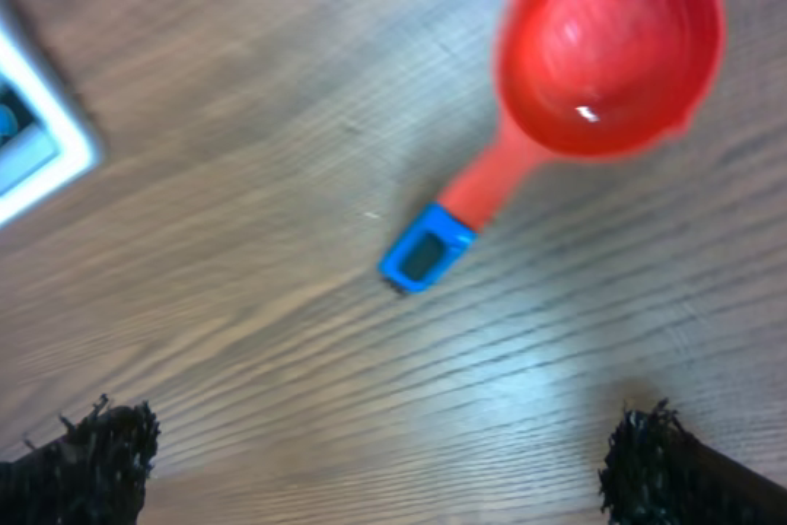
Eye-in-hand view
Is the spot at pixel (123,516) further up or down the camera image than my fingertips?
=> down
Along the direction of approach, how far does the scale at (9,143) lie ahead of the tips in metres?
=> 0.160 m
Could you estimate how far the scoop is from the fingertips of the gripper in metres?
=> 0.152 m
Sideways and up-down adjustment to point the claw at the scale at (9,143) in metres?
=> left 0.186 m, up 0.028 m
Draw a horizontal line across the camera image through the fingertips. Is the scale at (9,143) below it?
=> no
